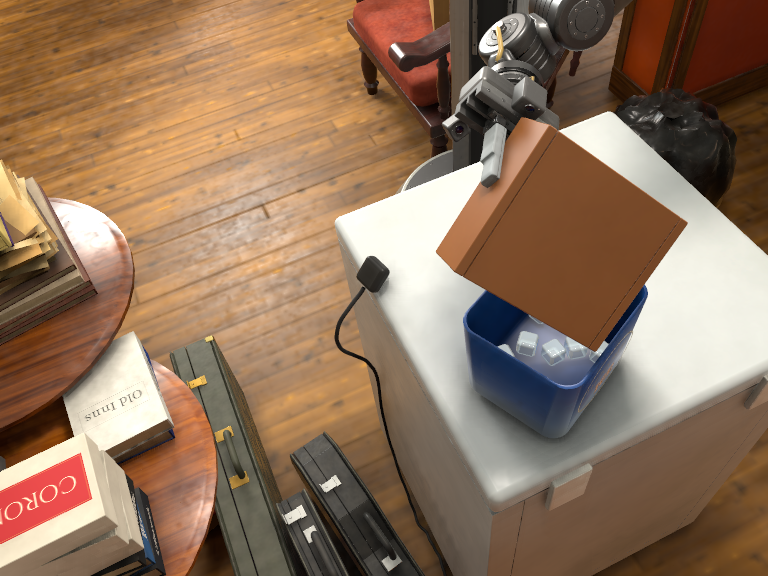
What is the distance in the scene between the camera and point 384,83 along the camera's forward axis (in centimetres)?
277.0

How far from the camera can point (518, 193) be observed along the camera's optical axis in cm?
67.8

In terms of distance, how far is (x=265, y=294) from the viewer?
2.178 metres

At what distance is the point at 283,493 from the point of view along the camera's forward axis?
177.8 centimetres

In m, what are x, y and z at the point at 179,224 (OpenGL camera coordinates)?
(-0.715, 0.222, -2.402)

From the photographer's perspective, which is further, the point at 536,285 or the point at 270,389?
the point at 270,389

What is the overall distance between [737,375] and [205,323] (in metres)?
1.584

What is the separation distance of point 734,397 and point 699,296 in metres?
0.151

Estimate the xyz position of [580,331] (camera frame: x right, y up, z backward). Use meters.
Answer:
(0.214, -0.047, -0.748)

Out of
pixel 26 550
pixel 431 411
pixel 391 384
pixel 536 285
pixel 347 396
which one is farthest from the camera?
pixel 347 396

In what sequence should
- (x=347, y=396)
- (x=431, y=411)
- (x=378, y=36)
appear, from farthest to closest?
(x=378, y=36) > (x=347, y=396) > (x=431, y=411)

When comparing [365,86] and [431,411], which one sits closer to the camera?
[431,411]

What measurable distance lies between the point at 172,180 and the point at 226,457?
134.8cm

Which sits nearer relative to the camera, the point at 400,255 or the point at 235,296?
the point at 400,255

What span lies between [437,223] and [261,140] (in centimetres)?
164.9

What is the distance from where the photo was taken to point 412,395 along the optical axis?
112.8 centimetres

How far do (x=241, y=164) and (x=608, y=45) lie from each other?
1546 millimetres

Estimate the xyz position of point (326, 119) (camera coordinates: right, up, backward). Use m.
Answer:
(-0.224, 0.655, -2.669)

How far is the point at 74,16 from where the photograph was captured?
3.319 m

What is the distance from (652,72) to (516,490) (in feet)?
6.366

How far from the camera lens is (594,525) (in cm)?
120.2

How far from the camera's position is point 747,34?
229.3 cm

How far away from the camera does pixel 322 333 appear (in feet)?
6.782
